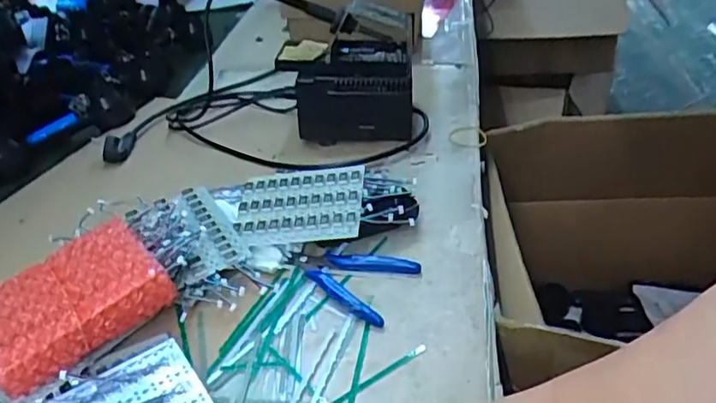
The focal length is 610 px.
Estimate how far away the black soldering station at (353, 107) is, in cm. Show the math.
Edges: (296, 109), (412, 107)
Actual span: about 14.1 cm
Span in pixels = sqrt((412 - 296)^2 + (109 - 107)^2) = 116 px
Distance from the camera = focal length * actual span / span in pixels = 610 * 14.1 / 116 = 74.1 cm
